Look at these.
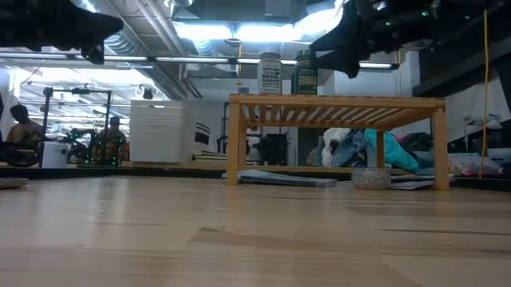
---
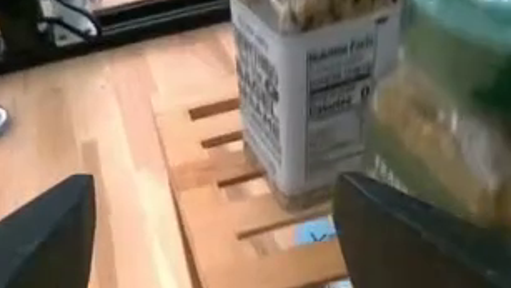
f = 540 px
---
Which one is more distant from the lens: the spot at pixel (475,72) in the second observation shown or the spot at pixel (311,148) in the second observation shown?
spot at pixel (311,148) in the second observation shown

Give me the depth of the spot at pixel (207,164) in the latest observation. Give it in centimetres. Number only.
22.5

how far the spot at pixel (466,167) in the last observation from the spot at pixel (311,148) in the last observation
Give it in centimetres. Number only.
7.8

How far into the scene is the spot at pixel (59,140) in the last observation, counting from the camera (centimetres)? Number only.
50.5

